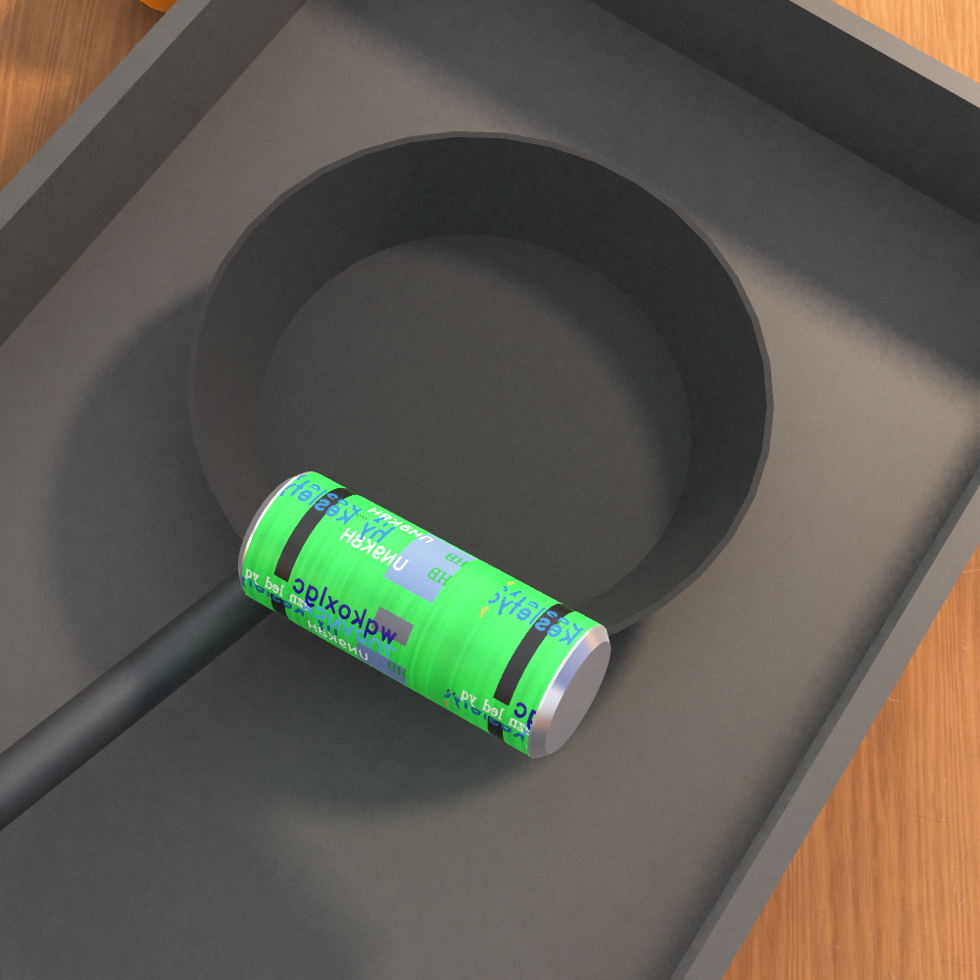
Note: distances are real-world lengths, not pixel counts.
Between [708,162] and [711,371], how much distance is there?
12.1 cm

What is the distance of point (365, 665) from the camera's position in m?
0.776

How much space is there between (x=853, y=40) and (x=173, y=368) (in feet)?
1.074

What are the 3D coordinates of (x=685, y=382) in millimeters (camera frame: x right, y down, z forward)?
(85, -47, 833)

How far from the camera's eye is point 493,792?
29.87 inches

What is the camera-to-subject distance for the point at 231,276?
31.35 inches

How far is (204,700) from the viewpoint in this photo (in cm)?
76.5

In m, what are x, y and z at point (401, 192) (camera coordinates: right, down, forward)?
(-0.039, -0.130, 0.836)

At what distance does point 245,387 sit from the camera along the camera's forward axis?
2.645 feet

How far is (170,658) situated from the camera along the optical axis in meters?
0.714

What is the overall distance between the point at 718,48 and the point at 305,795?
396 mm

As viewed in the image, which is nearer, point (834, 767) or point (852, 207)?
point (834, 767)

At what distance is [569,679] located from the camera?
65.9 centimetres

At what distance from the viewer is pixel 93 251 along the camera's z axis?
842 millimetres

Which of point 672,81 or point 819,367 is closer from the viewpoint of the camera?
point 819,367

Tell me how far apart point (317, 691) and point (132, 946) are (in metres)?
0.122

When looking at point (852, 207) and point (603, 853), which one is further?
point (852, 207)

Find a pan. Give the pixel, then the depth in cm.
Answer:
(462, 391), 82.4 cm
